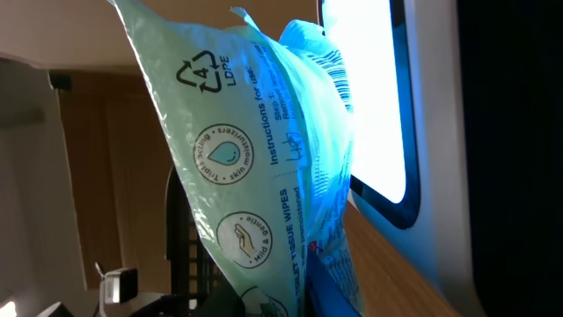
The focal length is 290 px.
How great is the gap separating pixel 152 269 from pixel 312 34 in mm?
1140

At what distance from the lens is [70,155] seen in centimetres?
92.4

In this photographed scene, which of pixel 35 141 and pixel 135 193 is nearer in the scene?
pixel 135 193

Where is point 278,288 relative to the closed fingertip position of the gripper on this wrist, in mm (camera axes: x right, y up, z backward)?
(0, 5, 29)

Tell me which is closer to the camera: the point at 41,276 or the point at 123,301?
the point at 123,301

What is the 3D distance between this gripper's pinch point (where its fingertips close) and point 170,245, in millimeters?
470

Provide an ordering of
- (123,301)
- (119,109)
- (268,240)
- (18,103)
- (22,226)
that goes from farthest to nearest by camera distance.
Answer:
(22,226) → (18,103) → (119,109) → (123,301) → (268,240)

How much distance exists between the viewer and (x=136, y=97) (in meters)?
0.922

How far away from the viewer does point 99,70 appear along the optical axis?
89.1 cm

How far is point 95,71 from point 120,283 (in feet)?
2.495

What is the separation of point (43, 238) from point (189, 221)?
261.2 cm

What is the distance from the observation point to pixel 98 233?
999mm

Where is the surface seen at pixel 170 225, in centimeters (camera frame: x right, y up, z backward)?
(-19.3, -12.1, -50.5)

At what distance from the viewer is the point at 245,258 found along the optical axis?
0.067m

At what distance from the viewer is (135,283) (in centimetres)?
42.4

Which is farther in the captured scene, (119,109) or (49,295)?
(49,295)

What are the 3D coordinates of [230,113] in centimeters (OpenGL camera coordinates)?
(-1.1, 1.0, -6.5)

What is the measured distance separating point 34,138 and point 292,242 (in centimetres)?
286.9

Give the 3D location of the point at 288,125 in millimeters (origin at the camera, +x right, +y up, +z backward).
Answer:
(2, 8, -70)

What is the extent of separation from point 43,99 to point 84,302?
174.9 cm

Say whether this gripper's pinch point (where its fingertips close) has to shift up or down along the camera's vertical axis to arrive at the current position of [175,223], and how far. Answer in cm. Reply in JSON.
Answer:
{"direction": "down", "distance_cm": 8.2}

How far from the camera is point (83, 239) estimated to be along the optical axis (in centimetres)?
99.3

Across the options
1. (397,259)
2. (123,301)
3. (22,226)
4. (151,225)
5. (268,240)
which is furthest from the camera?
(22,226)

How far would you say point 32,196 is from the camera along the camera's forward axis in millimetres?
2268

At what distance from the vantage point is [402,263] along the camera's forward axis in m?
0.209

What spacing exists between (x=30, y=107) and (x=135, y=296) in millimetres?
2500

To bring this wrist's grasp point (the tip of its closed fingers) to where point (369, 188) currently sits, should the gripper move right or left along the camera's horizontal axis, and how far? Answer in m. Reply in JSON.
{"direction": "right", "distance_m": 0.033}
